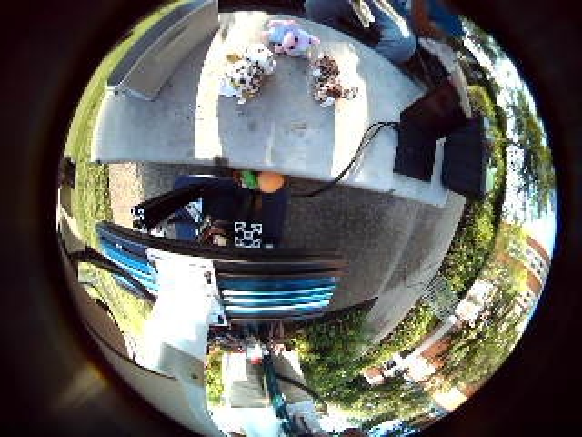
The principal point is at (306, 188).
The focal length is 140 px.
Operator: Tell me the depth offset from the grey slab @ (x=291, y=128) to point (x=406, y=215).
A: 163.2 centimeters
B: 99.2 centimeters
Robot: B
Operator: camera to point (x=264, y=168) distance pls
A: 16.1 centimeters
B: 34.8 centimeters
Robot: B
Operator: So is the small orange ball @ (x=270, y=182) further from the camera than 80 centimeters, would you say?
A: Yes
B: No
Robot: B
Operator: Find the distance between point (x=199, y=126) and the camera.
A: 16.9 centimeters
B: 26.3 centimeters
C: 10.9 centimeters
Robot: B
Operator: how far between the small orange ball @ (x=270, y=182) and the grey slab @ (x=291, y=128)
A: 21.0 centimeters
B: 9.6 centimeters
C: 14.2 centimeters
Robot: A
Operator: point (x=370, y=252) vs point (x=237, y=184), which is further away
A: point (x=370, y=252)
B: point (x=237, y=184)
Robot: A
